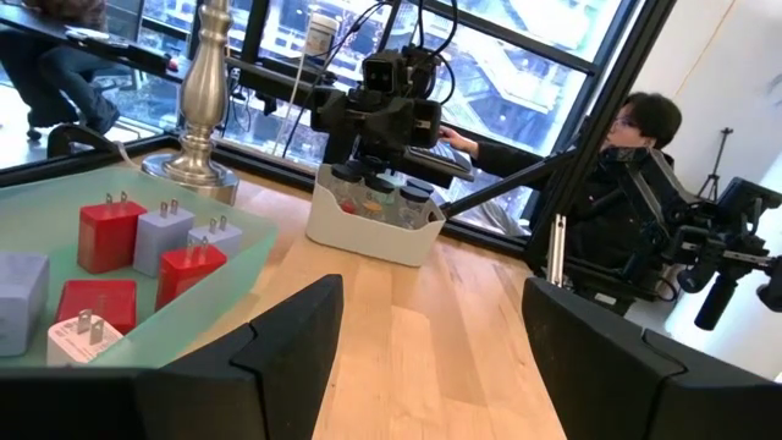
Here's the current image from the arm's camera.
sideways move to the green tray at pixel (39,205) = 12.6 inches to the left
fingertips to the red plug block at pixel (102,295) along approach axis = 6.2 inches
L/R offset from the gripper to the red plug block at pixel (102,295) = 8.9 inches to the left
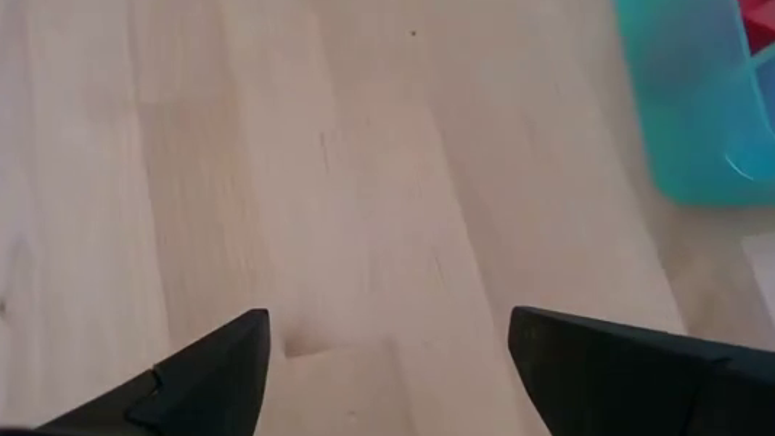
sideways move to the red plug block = 6.6 inches to the right
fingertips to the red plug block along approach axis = 5.1 inches
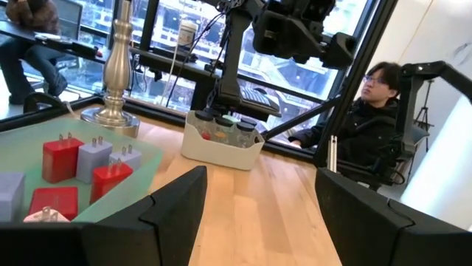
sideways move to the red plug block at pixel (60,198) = 9.0 inches to the left
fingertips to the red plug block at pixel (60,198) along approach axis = 5.8 inches
